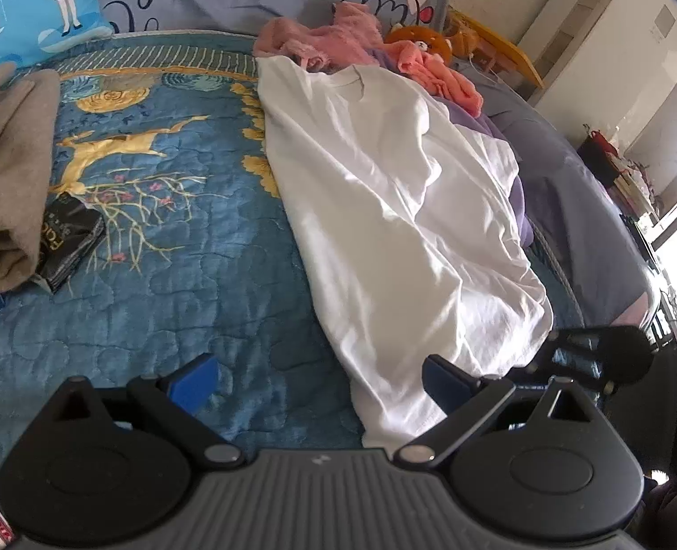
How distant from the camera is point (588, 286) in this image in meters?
0.474

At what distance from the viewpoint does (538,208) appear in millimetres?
553

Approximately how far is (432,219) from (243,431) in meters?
0.289

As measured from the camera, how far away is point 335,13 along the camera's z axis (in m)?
0.527

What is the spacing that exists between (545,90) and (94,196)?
1171 millimetres

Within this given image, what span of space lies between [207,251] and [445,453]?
21.4cm

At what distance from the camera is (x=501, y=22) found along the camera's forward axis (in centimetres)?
89.1

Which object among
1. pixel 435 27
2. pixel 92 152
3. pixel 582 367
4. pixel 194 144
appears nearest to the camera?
pixel 582 367

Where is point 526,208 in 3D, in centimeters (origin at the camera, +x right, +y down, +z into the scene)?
(37.2, -13.0, 57.3)

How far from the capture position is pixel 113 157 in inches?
9.46

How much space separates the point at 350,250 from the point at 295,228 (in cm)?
4.9

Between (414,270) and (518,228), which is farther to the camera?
(518,228)

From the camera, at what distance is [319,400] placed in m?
0.207

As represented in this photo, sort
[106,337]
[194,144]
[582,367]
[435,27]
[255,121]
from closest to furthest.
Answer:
[106,337] < [582,367] < [194,144] < [255,121] < [435,27]

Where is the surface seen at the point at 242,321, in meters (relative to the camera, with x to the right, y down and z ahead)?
(-0.064, 0.031, 0.213)

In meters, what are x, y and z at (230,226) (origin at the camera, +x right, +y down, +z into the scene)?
(-0.085, -0.038, 0.252)

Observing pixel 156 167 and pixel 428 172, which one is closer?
pixel 156 167

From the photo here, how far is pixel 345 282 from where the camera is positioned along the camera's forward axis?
247mm

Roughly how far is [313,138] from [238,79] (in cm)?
21.9

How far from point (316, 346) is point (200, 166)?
19.4cm

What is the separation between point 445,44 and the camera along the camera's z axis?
22.87 inches

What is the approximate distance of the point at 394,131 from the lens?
1.106ft

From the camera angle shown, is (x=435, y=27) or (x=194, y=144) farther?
(x=435, y=27)
